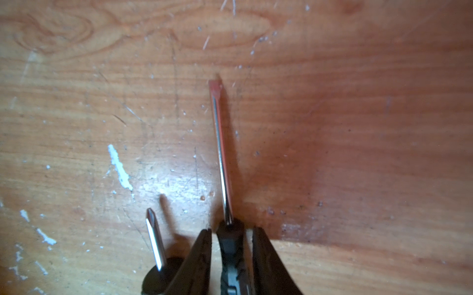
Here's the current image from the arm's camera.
<question>If this image were spun half a turn, would the gripper appear right of the stubby screwdriver at (x=154, y=239)?</question>
<answer>no</answer>
<question>If this photo were printed on thin paper and viewed from the back against a light, which side would the stubby screwdriver at (x=154, y=239) be on, right or left?</question>
<answer>right</answer>
